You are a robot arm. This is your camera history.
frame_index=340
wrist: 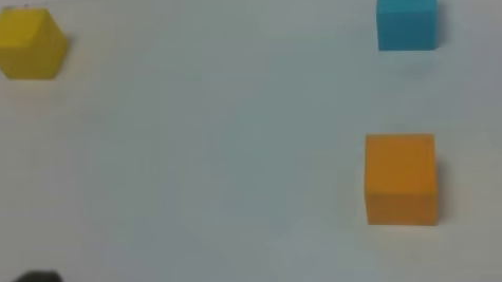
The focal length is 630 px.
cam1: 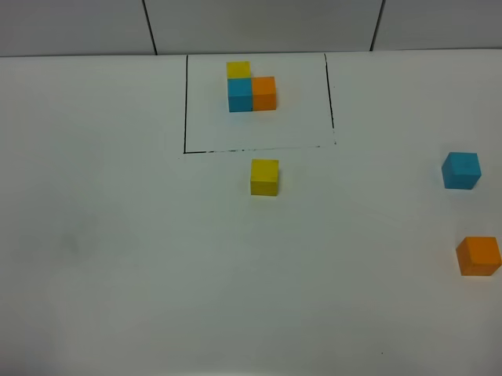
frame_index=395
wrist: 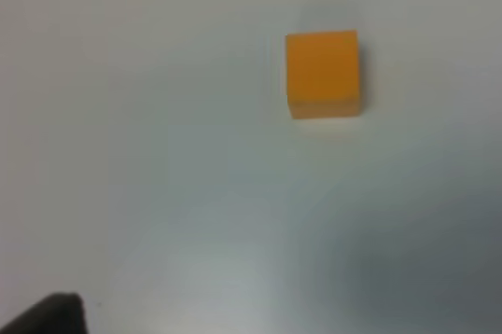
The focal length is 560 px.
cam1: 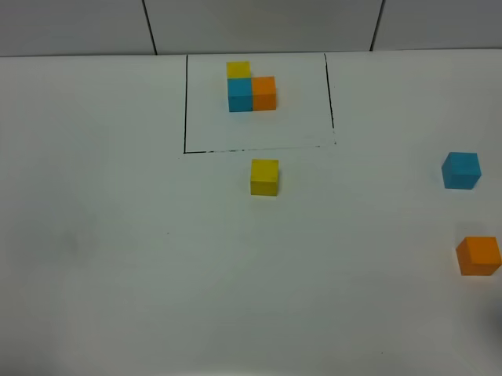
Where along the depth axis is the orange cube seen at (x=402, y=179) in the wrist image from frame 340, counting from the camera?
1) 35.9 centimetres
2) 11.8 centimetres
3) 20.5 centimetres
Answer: 1)
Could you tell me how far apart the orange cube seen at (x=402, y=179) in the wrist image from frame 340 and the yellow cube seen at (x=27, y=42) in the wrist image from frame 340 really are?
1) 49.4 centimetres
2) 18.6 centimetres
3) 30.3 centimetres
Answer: 3)
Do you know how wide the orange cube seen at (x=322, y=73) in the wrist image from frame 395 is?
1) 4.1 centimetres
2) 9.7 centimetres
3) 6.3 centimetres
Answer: 1)
